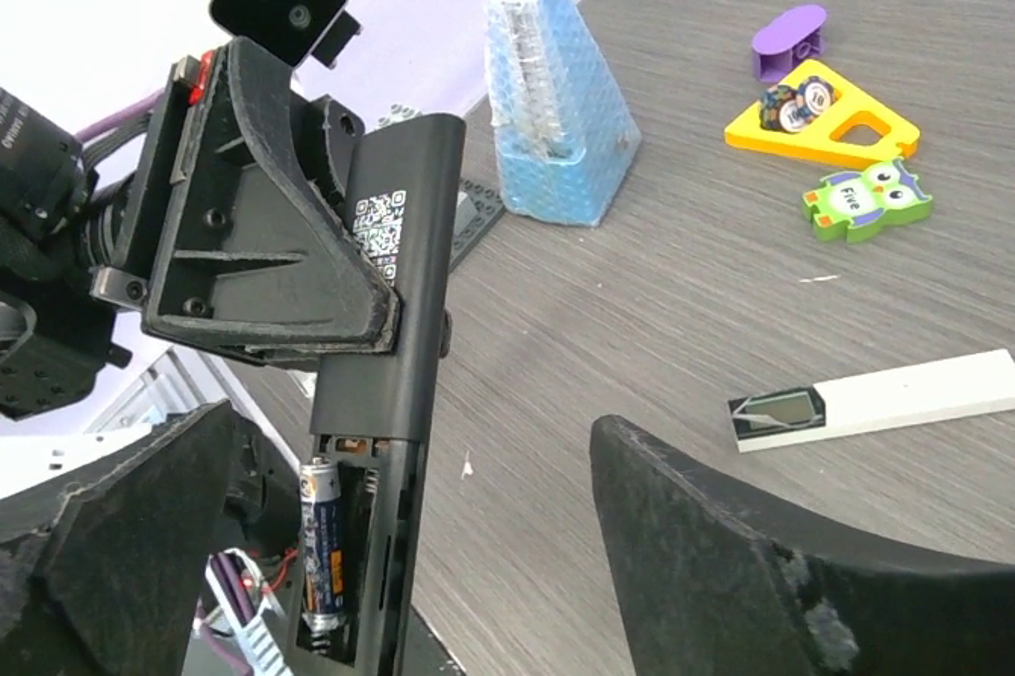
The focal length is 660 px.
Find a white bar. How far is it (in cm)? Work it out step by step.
Location: (964, 387)
Edges: (876, 374), (885, 429)
Size in pixels = √((885 - 876)² + (429 - 374)²) = 56 px
True size ≈ 3.4 cm
Depth = focal length · true size / size in pixels = 660 · 3.4 / 56 = 40.1 cm
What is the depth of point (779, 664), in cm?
7.1
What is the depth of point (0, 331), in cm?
29.0
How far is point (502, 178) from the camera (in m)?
0.601
